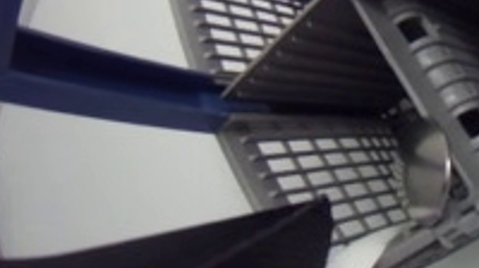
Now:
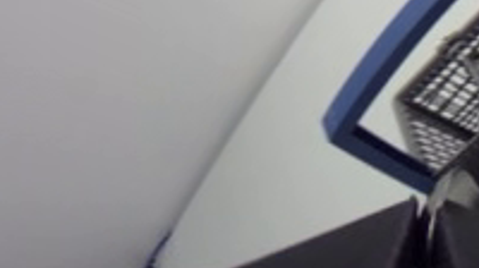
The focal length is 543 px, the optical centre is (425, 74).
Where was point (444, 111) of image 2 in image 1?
out of view
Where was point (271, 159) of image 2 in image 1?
hidden
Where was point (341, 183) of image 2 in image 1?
hidden
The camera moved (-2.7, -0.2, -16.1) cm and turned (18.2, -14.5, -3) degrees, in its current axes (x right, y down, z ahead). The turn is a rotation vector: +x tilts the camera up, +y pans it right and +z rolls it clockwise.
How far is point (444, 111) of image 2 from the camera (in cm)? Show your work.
Match in image 1: out of view, so can't triangulate
Depth by eye: about 39.1 cm
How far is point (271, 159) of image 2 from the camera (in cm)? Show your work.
Match in image 1: hidden, so can't triangulate
Depth by eye: about 66.7 cm
